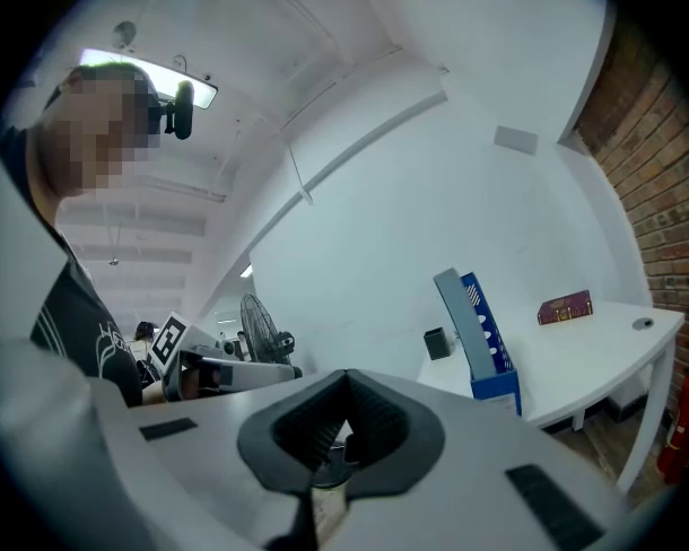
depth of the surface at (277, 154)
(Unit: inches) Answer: 60.6in
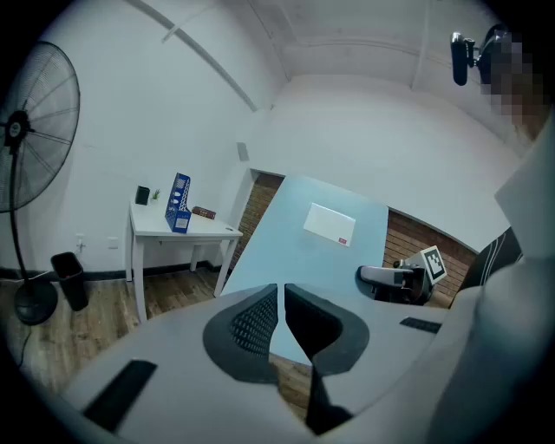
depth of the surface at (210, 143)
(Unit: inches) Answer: 42.6in
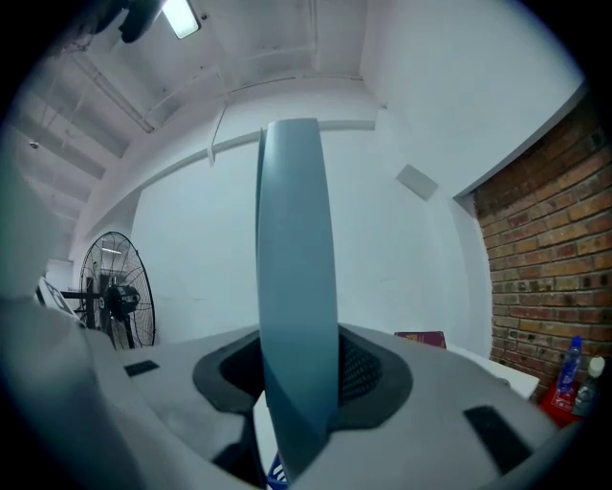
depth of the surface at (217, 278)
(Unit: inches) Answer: 27.2in
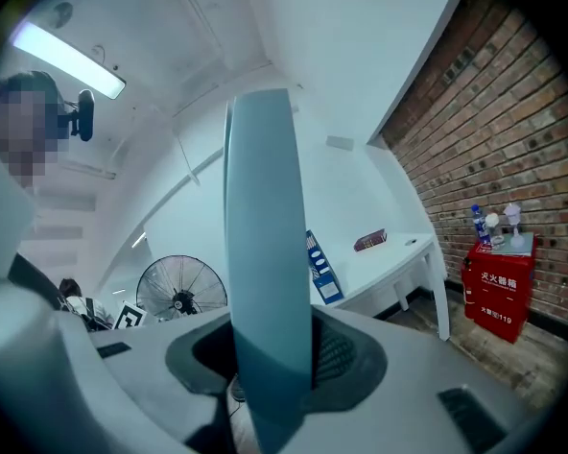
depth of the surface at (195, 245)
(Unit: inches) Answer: 50.2in
